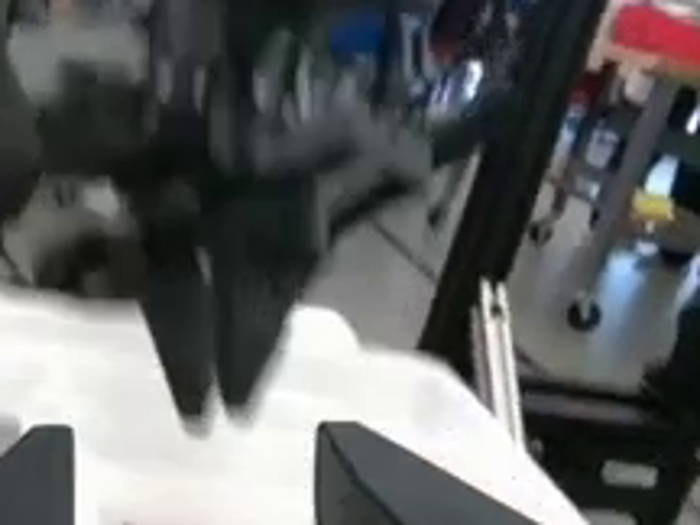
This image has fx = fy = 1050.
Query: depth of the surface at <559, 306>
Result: 394.1 cm
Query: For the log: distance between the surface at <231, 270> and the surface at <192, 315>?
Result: 3.4 cm
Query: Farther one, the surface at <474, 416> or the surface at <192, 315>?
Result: the surface at <474, 416>
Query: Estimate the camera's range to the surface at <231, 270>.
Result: 41.4 cm
